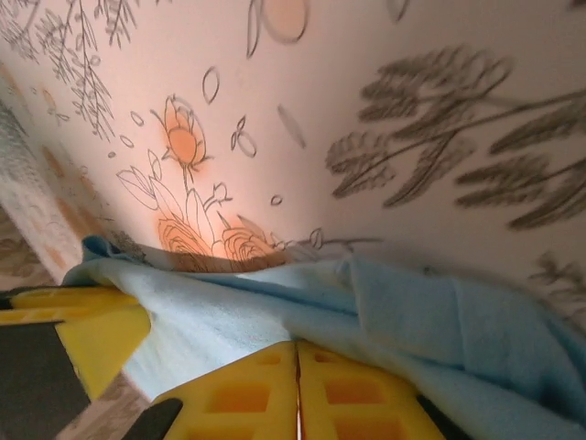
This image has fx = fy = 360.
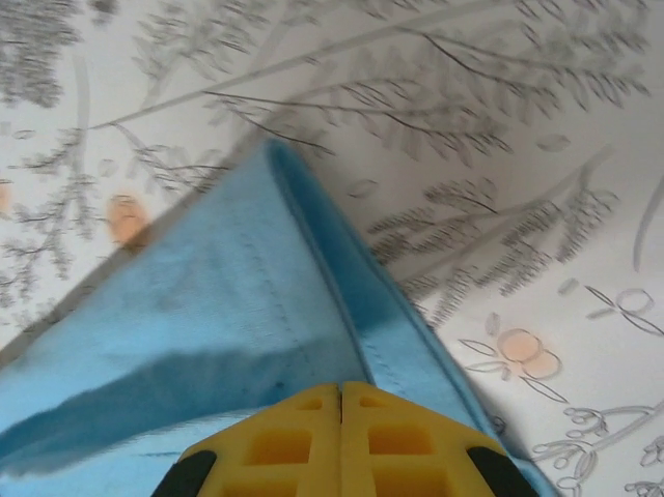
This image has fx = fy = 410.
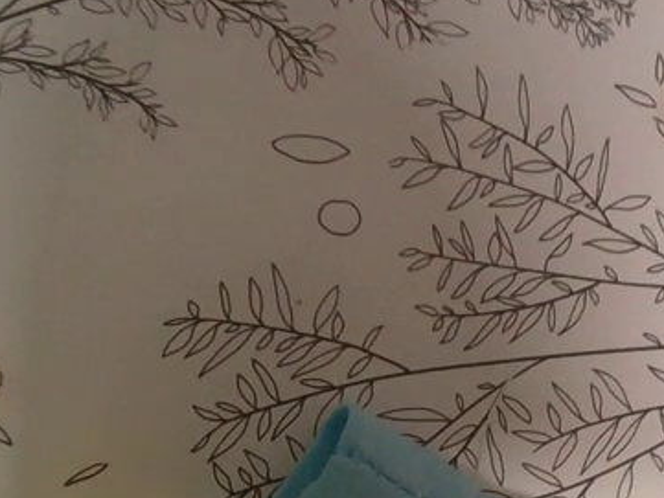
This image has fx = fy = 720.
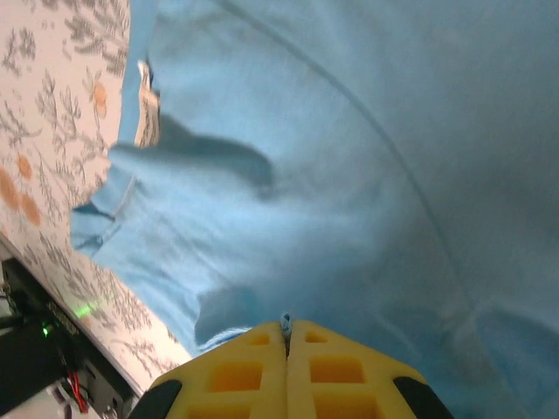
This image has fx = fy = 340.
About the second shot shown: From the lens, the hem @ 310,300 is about 11.6cm away.
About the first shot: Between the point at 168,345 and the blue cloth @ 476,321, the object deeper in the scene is the point at 168,345.
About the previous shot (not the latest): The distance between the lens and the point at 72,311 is 10.1cm.
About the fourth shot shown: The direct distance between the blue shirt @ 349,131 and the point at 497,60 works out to 4.2cm.
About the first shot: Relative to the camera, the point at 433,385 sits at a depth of 6.3cm.
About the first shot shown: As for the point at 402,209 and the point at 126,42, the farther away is the point at 126,42.
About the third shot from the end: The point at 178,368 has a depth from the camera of 14.7cm.
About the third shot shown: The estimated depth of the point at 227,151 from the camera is 10.6cm.
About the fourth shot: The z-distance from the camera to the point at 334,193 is 11.5cm.
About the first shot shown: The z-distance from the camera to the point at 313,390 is 6.5cm.
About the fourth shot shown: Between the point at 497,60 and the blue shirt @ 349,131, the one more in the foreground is the point at 497,60.
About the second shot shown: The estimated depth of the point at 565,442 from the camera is 11.5cm.
